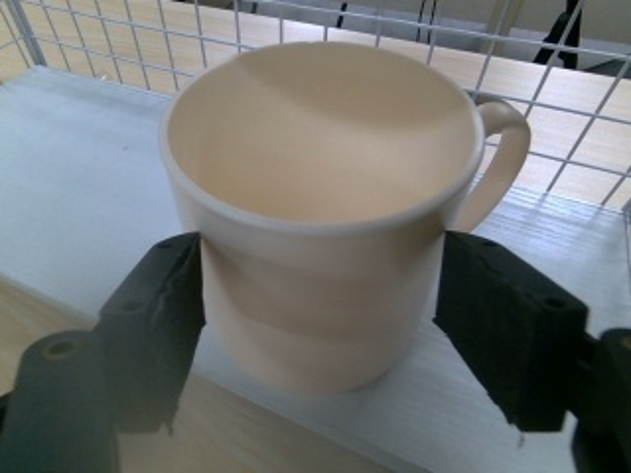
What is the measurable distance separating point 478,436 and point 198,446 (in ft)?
0.324

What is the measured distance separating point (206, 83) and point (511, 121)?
0.098m

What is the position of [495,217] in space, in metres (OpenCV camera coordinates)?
(0.087, -0.009, 0.216)

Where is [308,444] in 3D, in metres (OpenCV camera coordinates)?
(-0.003, 0.077, 0.158)

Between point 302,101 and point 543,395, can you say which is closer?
point 543,395

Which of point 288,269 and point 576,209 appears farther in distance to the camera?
point 576,209

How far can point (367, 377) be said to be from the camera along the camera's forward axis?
15.0 centimetres

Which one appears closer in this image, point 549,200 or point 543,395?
point 543,395

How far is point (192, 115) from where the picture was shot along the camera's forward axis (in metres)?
0.132

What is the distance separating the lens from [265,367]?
0.140 meters

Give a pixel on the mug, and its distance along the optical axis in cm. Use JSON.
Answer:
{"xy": [320, 247], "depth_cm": 8.2}

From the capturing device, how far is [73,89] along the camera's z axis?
28.9cm

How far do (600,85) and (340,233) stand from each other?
330mm

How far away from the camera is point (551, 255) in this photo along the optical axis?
0.202 metres

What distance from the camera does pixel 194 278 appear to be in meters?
0.089

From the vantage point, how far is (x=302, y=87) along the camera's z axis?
0.166 m

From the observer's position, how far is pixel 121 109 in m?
0.272

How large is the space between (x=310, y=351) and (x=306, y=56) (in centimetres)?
10.6
